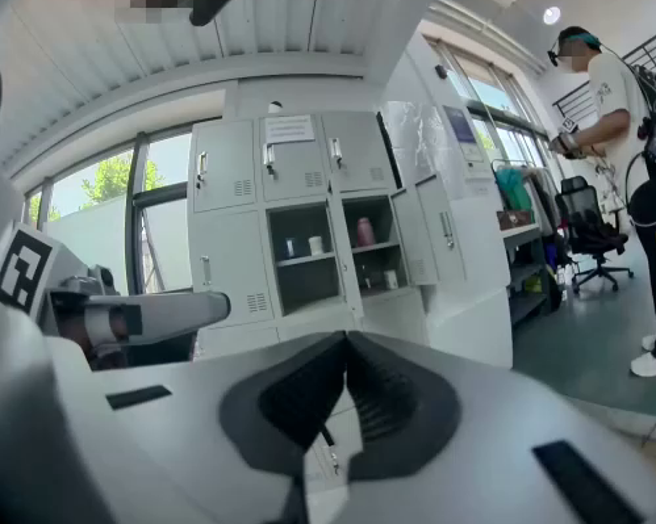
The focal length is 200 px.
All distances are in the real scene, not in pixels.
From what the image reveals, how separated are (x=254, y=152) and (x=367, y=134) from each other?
53.7cm

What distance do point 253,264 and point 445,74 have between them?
282.0 centimetres

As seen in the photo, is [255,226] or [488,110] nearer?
[255,226]

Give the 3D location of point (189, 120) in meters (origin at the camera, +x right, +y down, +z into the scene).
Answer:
(-1.279, -1.202, 1.328)

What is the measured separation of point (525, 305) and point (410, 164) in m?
1.51

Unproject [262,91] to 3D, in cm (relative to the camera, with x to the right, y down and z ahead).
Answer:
(-56.9, -133.5, 121.6)

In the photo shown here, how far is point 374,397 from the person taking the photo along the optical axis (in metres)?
0.09

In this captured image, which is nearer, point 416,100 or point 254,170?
point 254,170

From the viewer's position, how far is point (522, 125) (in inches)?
81.78

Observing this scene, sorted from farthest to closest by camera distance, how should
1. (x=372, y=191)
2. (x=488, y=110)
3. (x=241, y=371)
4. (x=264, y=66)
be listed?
1. (x=488, y=110)
2. (x=264, y=66)
3. (x=372, y=191)
4. (x=241, y=371)

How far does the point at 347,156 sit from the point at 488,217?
0.80 meters

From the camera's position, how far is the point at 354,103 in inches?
51.84

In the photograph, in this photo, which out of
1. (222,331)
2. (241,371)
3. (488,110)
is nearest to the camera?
(241,371)

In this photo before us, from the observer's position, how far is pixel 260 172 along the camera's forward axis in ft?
2.46

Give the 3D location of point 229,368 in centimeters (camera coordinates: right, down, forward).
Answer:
(-3.9, 4.3, 7.3)

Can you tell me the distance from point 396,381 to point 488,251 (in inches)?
42.62

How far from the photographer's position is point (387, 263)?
3.502ft

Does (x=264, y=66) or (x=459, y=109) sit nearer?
(x=264, y=66)

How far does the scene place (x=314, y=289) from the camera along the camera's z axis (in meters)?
1.15

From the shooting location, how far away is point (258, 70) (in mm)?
1122

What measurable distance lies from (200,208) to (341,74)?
5.405ft

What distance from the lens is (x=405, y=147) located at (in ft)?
2.85

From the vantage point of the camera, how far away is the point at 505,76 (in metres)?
2.30
